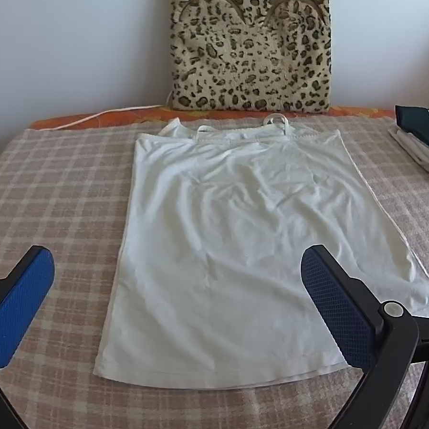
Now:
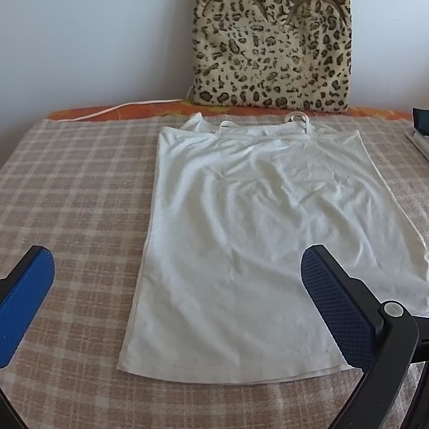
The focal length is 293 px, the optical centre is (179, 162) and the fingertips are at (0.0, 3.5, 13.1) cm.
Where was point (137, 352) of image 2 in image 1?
[112, 358]
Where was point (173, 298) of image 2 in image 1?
[147, 304]
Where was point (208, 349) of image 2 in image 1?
[183, 354]
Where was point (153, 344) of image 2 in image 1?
[129, 350]
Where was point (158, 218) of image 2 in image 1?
[133, 225]
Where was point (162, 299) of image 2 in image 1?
[136, 306]
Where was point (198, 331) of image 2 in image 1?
[172, 337]
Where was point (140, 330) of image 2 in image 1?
[115, 336]
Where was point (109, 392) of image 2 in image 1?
[87, 397]
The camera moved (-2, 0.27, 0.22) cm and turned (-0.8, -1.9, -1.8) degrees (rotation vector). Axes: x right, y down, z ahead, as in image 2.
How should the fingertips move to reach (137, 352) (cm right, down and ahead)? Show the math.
Same point in image 1: (112, 358)
Lens distortion: too large to triangulate
Estimated depth ≈ 21.1 cm
Right of the camera ≈ -3.6 cm
Down from the camera ≈ 16.3 cm
Offset = (right, down, depth) - fingertips = (-3.6, 16.3, 21.1) - (0.0, 3.5, 13.1) = (-3.6, 12.8, 8.0) cm
Between the fingers? no
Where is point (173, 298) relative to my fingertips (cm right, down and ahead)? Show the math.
Same point in image 1: (147, 304)
Lens distortion: too large to triangulate
Estimated depth ≈ 25.6 cm
Right of the camera ≈ -0.5 cm
Down from the camera ≈ 12.8 cm
Offset = (right, down, depth) - fingertips = (-0.5, 12.8, 25.6) - (0.0, 3.5, 13.1) = (-0.5, 9.3, 12.5) cm
Between the fingers? no
